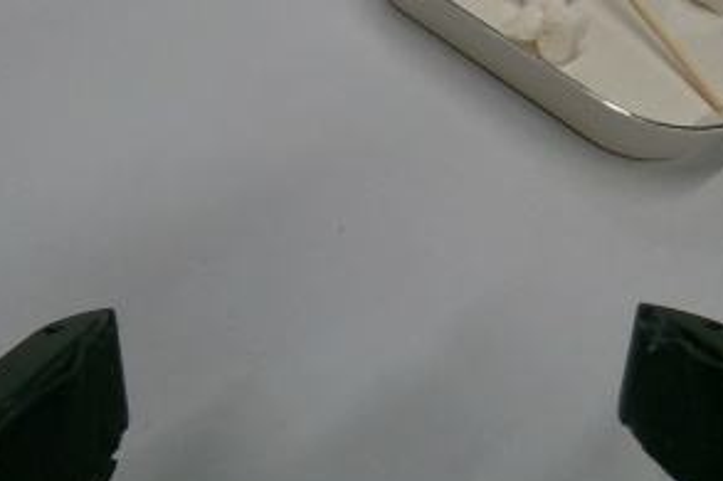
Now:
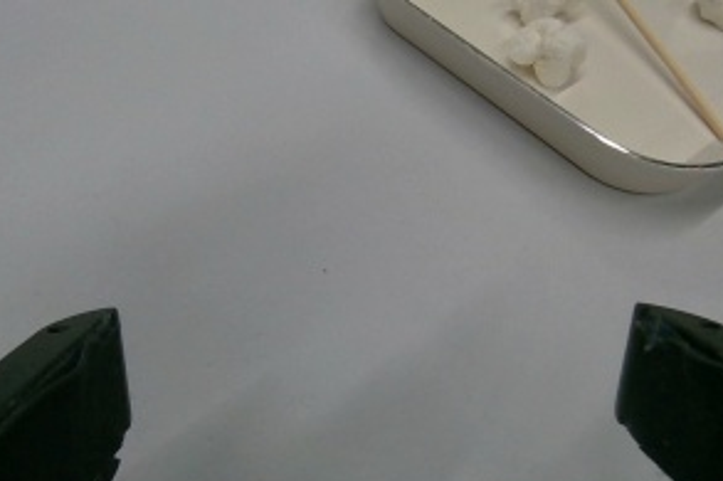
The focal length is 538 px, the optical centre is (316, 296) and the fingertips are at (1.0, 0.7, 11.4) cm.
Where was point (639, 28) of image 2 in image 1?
[636, 8]
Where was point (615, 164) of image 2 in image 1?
[619, 128]
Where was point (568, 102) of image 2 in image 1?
[572, 72]
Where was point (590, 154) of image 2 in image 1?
[595, 120]
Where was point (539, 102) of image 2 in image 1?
[544, 70]
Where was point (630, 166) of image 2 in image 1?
[634, 130]
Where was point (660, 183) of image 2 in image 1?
[663, 147]
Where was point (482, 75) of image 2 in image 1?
[488, 48]
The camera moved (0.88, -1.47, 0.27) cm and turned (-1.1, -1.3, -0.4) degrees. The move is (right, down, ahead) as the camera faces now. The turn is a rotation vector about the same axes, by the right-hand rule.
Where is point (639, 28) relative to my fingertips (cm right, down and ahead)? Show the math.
Match in image 1: (636, 8)
Lens distortion: small
Without the rotation = (636, 8) rotated by (1.1, 1.3, 0.4) degrees = (658, -7)
Shift in y = -7 - 28 = -35 px
Pixels from centre = -7 - 296 = -303 px
Depth = (focal length * move down - pixels from centre * move ahead) / shift = (538 * (-1.47) - (-303) * 0.27) / (-35) = (-790.86 - (-81.81)) / (-35) = -709.05 / (-35) = 20.3 cm
Right of the camera: about 12.4 cm
Down from the camera: about -10.3 cm
From the fingertips = (right, down, depth) - fingertips = (12.4, -10.3, 20.3) - (1.0, 0.7, 11.4) = (11.4, -11.0, 8.9) cm
If I closed now, would that point be between the fingertips? no
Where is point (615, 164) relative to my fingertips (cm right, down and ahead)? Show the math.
Match in image 1: (619, 128)
Lens distortion: small
Without the rotation = (619, 128) rotated by (1.1, 1.3, 0.4) degrees = (638, 116)
Shift in y = 116 - 164 = -48 px
Pixels from centre = 116 - 296 = -180 px
Depth = (focal length * move down - pixels from centre * move ahead) / shift = (538 * (-1.47) - (-180) * 0.27) / (-48) = (-790.86 - (-48.6)) / (-48) = -742.26 / (-48) = 15.5 cm
Right of the camera = (x - centre x) * depth / focal length = (615 - 316) * 15.5 / 538 = 8.6 cm
Down from the camera = (y - centre y) * depth / focal length = (164 - 296) * 15.5 / 538 = -3.8 cm
From the fingertips = (right, down, depth) - fingertips = (8.6, -3.8, 15.5) - (1.0, 0.7, 11.4) = (7.6, -4.5, 4.1) cm
If I closed now, would that point be between the fingertips? no
